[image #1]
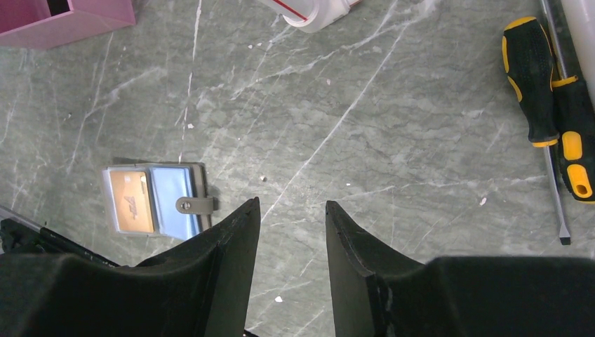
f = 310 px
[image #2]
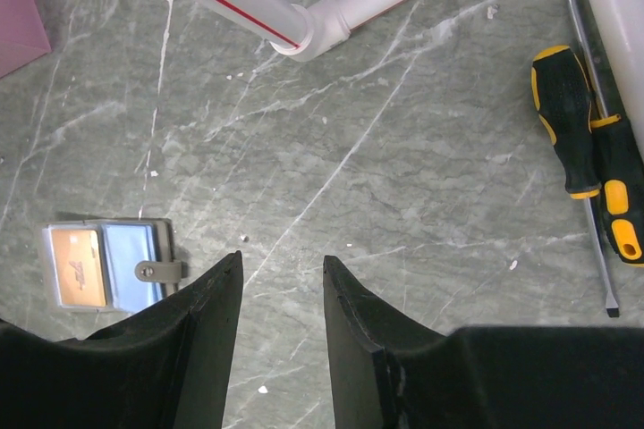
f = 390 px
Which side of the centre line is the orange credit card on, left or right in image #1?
left
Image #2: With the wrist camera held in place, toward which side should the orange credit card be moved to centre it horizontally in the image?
right
